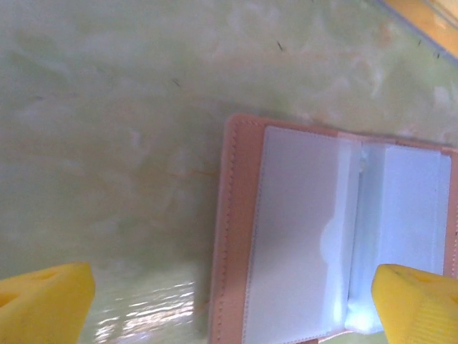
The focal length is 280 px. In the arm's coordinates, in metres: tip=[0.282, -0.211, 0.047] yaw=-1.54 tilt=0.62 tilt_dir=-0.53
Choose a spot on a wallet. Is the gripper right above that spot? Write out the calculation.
Wallet: at (323, 204)
Spot straight below the gripper: (208, 240)
Error right in the image ≈ 0.053 m
Error up in the image ≈ 0.014 m
Image right, in the arm's axes = (cos(yaw), sin(yaw)) = (cos(-1.54), sin(-1.54)) = (0.031, -1.000)
Image up, in the arm's axes = (-sin(yaw), cos(yaw)) = (1.000, 0.031)
Move = error right · image right + error up · image up = 0.053 · (0.031, -1.000) + 0.014 · (1.000, 0.031) = (0.016, -0.053) m
Goal = tip + move = (0.282, -0.211) + (0.016, -0.053) = (0.298, -0.264) m
Distance to move = √(0.016² + (-0.053)²) = 0.055 m
Lined up (within 0.02 m)? 0.055 ≥ 0.02, so no
